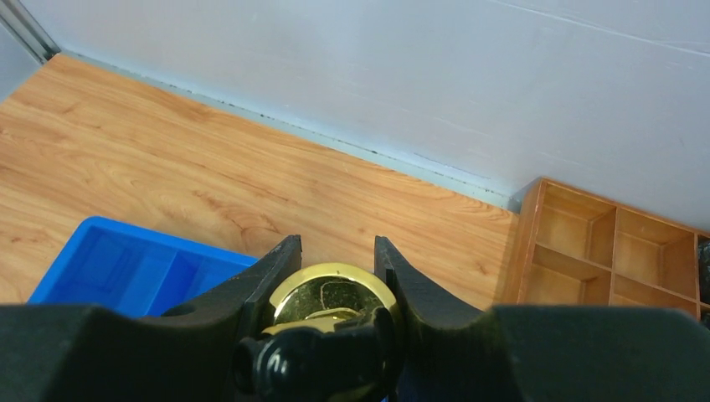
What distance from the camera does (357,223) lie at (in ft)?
1.470

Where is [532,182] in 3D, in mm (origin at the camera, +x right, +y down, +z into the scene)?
(225, -21, 448)

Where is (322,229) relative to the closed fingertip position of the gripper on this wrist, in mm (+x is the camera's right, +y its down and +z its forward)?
(-30, 17, 293)

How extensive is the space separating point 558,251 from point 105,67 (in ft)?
2.290

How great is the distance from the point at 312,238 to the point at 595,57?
0.330 metres

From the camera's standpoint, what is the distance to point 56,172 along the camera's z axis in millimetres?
467

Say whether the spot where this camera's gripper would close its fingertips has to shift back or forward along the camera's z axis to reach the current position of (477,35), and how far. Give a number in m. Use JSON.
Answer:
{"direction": "forward", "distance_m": 0.164}

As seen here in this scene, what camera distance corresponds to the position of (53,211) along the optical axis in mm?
442

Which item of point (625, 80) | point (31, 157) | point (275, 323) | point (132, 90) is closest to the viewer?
point (275, 323)

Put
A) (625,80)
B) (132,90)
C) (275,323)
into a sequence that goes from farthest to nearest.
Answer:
(132,90)
(625,80)
(275,323)

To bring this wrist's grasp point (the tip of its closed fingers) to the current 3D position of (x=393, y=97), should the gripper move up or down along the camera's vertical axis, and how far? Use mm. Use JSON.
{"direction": "up", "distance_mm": 136}

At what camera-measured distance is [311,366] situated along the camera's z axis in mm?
64

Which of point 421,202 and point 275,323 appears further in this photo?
point 421,202

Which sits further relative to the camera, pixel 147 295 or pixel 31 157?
pixel 31 157

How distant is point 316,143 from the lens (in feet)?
1.640

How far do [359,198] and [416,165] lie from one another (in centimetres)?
9.4

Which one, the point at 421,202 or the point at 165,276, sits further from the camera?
the point at 421,202

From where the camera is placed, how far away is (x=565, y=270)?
1.349 feet

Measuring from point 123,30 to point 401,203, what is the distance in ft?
1.467

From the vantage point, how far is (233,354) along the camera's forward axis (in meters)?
0.066

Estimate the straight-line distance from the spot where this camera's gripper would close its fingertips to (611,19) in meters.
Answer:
0.277

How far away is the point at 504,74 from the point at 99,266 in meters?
0.447

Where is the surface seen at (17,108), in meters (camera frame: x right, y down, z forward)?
(-0.481, -0.130, 0.513)

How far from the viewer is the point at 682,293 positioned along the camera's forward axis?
1.252ft

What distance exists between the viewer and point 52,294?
321 mm

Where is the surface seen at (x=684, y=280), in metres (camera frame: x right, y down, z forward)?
(0.362, 0.088, 0.388)

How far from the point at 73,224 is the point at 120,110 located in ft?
0.583
